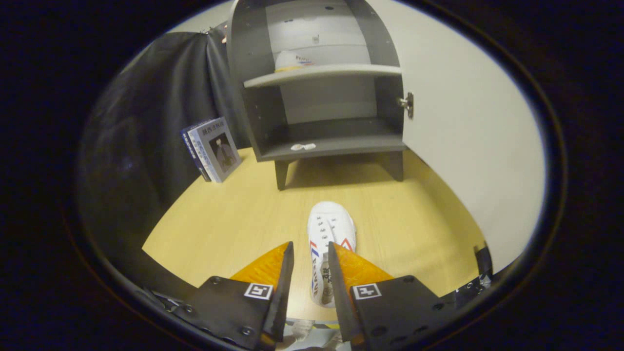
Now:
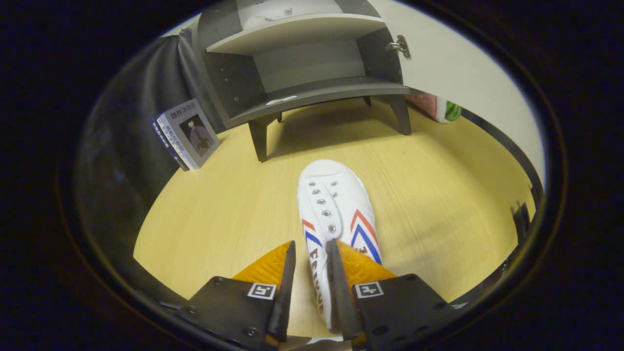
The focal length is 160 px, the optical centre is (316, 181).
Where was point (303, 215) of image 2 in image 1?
[311, 238]
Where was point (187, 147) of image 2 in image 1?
[213, 163]
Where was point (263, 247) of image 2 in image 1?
hidden
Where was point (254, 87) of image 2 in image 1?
[278, 119]
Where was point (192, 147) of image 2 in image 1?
[217, 163]
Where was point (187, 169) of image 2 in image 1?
[209, 181]
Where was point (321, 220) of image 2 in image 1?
[321, 241]
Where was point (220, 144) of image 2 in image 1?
[241, 162]
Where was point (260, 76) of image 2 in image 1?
[285, 108]
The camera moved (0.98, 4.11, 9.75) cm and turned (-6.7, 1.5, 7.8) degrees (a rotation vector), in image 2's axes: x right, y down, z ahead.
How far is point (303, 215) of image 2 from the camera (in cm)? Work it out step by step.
Same point in image 1: (311, 238)
Lens distortion: too large to triangulate
Depth by eye ≈ 16.7 cm
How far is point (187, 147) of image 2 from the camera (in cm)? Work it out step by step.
Same point in image 1: (213, 163)
Lens distortion: too large to triangulate
Depth by eye ≈ 36.2 cm
